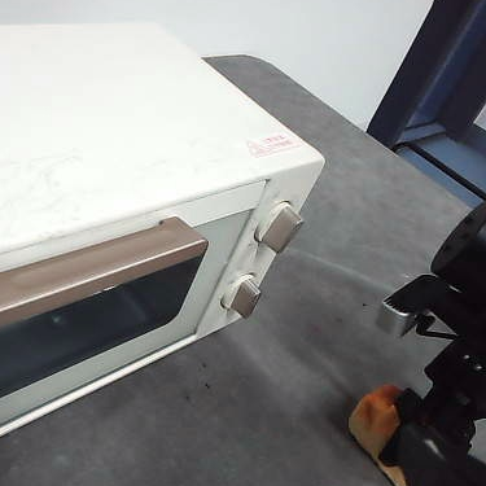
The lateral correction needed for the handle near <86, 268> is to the left.
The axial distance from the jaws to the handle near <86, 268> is 0.17 meters.
